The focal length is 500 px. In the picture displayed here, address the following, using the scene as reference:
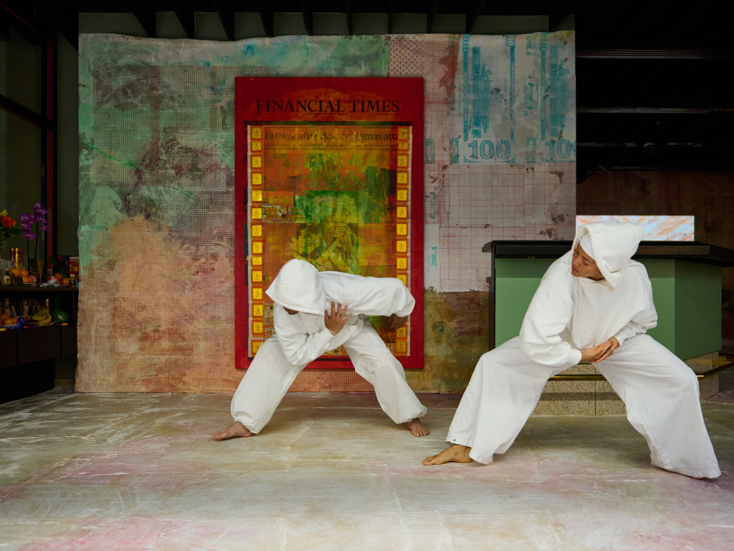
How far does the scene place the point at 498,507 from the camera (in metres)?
2.10

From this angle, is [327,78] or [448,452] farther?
[327,78]

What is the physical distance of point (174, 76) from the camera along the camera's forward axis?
4633 millimetres

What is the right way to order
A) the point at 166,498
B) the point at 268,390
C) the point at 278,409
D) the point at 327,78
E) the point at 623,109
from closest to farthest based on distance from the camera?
the point at 166,498 → the point at 268,390 → the point at 278,409 → the point at 327,78 → the point at 623,109

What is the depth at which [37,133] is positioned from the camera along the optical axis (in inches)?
187

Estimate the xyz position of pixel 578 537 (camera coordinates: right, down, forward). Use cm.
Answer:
(79, 98, 184)

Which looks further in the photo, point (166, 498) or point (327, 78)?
point (327, 78)

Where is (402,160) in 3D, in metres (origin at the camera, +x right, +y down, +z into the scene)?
(0.33, -1.06, 4.56)

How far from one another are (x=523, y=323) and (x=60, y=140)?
4822 mm

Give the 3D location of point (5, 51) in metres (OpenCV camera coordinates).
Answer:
(-3.22, -1.99, 4.51)

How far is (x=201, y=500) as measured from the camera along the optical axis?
2.19 meters

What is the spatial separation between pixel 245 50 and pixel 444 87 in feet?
6.16

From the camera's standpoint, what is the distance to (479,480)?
239 centimetres

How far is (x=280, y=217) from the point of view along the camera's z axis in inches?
180

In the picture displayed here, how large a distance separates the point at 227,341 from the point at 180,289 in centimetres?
65

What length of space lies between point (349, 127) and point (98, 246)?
256 cm

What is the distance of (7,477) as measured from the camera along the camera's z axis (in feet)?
8.27

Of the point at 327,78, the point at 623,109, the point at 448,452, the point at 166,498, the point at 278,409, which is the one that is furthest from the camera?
the point at 623,109

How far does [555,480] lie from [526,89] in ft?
11.5

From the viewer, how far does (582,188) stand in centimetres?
1001

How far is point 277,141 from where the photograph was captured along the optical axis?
458 cm

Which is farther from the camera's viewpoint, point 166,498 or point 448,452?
point 448,452

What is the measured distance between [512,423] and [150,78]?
4.31 m
